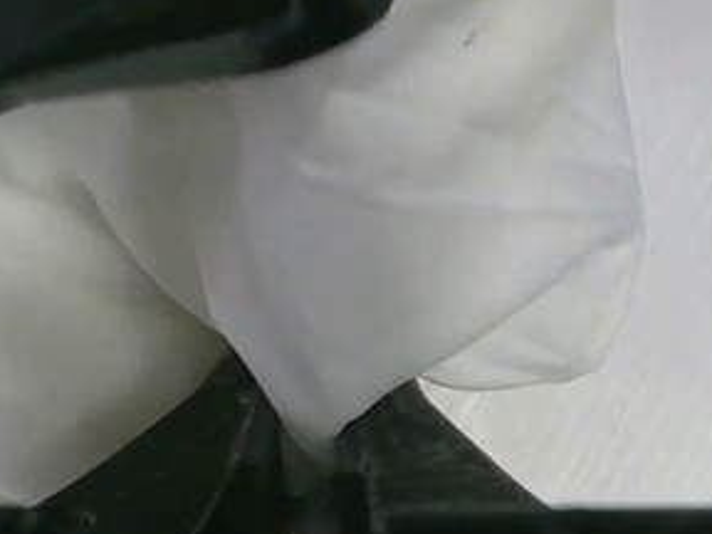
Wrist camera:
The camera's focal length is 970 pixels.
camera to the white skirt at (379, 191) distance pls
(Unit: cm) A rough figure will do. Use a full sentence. Measured from the camera, the white skirt at (379, 191) is 13 cm away.
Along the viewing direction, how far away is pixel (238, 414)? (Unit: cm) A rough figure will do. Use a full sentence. The distance between the lens and pixel (238, 414) is 10 cm.
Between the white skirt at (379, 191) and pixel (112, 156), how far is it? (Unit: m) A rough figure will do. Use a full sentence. distance from pixel (112, 156) to the white skirt at (379, 191) is roughly 0.05 m
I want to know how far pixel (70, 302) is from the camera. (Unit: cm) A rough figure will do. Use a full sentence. Relative to the camera, pixel (70, 302) sits at a depth of 17 cm.
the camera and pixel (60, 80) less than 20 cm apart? yes
